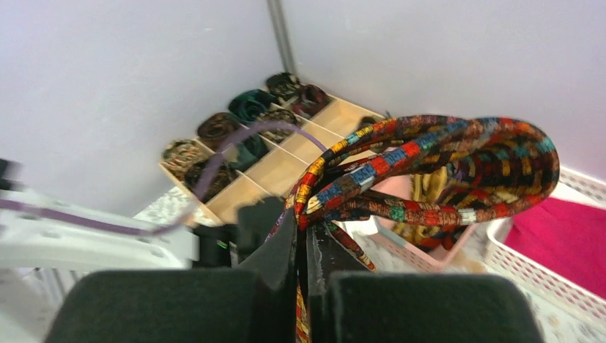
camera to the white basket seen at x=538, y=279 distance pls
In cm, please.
46.2 centimeters
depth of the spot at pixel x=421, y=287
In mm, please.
32 millimeters
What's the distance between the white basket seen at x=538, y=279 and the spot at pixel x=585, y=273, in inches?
2.3 inches
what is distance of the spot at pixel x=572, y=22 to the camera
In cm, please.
41.7 centimeters
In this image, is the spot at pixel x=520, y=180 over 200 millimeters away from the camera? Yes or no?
no
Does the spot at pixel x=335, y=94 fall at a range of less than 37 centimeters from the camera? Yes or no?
no
